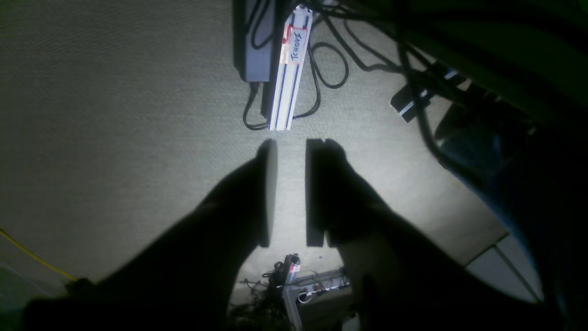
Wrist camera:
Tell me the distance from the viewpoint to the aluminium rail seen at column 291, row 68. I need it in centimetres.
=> Roughly 55 cm.
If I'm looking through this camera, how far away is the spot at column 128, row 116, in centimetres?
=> Estimated at 60 cm.
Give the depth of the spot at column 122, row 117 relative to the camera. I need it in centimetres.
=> It's 60 cm away.
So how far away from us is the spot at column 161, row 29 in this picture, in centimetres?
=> Depth: 50 cm.
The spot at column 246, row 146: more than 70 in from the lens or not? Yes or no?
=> no
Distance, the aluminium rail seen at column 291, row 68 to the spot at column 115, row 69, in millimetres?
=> Approximately 373 mm.
